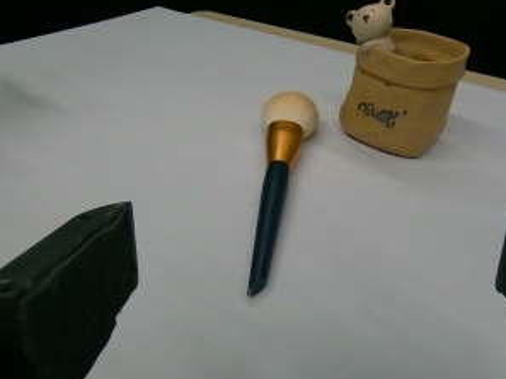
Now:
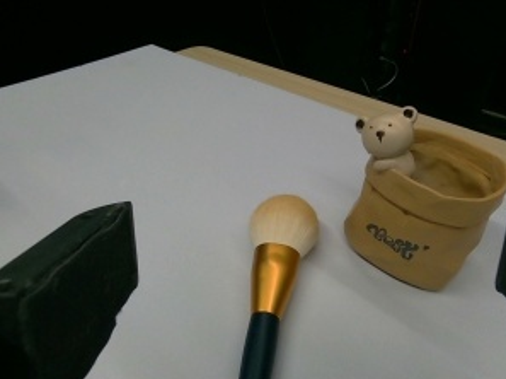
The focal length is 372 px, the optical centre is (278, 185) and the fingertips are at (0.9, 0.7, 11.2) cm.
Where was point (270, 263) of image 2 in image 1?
[281, 131]
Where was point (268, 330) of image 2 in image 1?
[280, 174]
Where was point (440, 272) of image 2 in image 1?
[417, 136]
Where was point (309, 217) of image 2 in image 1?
[310, 105]
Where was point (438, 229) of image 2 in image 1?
[414, 93]
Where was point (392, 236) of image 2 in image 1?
[378, 108]
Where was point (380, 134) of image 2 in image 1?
[366, 17]
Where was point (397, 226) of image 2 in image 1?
[382, 97]
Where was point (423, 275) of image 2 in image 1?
[404, 142]
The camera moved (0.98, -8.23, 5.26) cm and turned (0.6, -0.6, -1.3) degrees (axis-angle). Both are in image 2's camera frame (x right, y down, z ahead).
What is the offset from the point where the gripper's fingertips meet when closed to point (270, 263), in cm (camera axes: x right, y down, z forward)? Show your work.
In image 1: (281, 131)
Lens distortion: small
Corrected for the turn = (281, 131) rotated by (-0.6, 0.6, 1.3) degrees = (286, 135)
Disparity in y = 135 - 263 = -128 px
Pixels from centre = 135 - 185 = -50 px
Depth = (focal length · move down - pixels from centre · move ahead) / disparity = (372 · (-8.23) - (-50) · 5.26) / (-128) = (-3061.56 - (-263)) / (-128) = -2798.56 / (-128) = 21.9 cm
Right of the camera = (x - centre x) · depth / focal length = (270 - 278) · 21.9 / 372 = -0.5 cm
Down from the camera = (y - centre y) · depth / focal length = (263 - 185) · 21.9 / 372 = 4.6 cm
Offset = (right, down, depth) - fingertips = (-0.5, 4.6, 21.9) - (0.9, 0.7, 11.2) = (-1.4, 3.9, 10.7) cm
Between the fingers? no
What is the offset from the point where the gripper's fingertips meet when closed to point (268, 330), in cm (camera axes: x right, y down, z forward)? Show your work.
In image 1: (280, 174)
Lens distortion: small
Corrected for the turn = (280, 174) rotated by (-0.6, 0.6, 1.3) degrees = (284, 178)
Disparity in y = 178 - 330 = -152 px
Pixels from centre = 178 - 185 = -7 px
Depth = (focal length · move down - pixels from centre · move ahead) / disparity = (372 · (-8.23) - (-7) · 5.26) / (-152) = (-3061.56 - (-36.82)) / (-152) = -3024.74 / (-152) = 19.9 cm
Right of the camera = (x - centre x) · depth / focal length = (268 - 278) · 19.9 / 372 = -0.5 cm
Down from the camera = (y - centre y) · depth / focal length = (330 - 185) · 19.9 / 372 = 7.8 cm
Offset = (right, down, depth) - fingertips = (-0.5, 7.8, 19.9) - (0.9, 0.7, 11.2) = (-1.4, 7.1, 8.7) cm
Between the fingers? no
